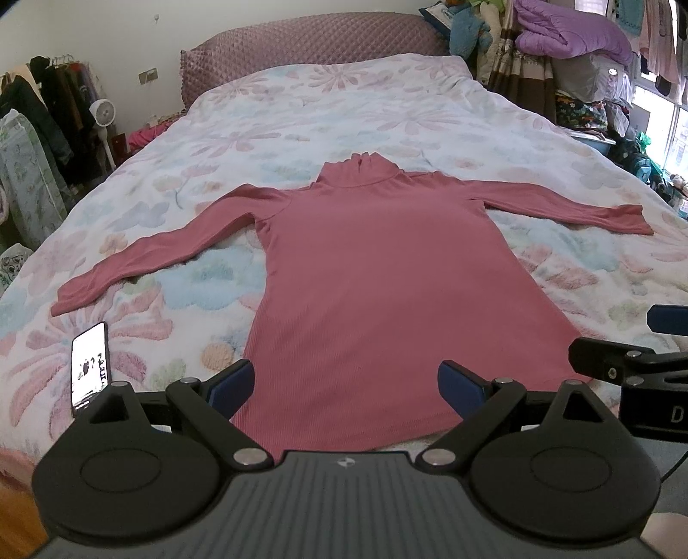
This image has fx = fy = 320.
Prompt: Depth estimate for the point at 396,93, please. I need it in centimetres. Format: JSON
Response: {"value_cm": 135.2}

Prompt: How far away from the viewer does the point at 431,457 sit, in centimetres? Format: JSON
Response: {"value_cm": 6.0}

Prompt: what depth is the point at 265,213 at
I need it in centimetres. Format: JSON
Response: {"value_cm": 52.7}

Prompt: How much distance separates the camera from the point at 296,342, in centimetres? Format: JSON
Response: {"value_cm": 32.2}

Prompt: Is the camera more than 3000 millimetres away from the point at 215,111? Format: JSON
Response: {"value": false}

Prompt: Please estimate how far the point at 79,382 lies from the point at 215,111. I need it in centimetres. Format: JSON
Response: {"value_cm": 160.0}

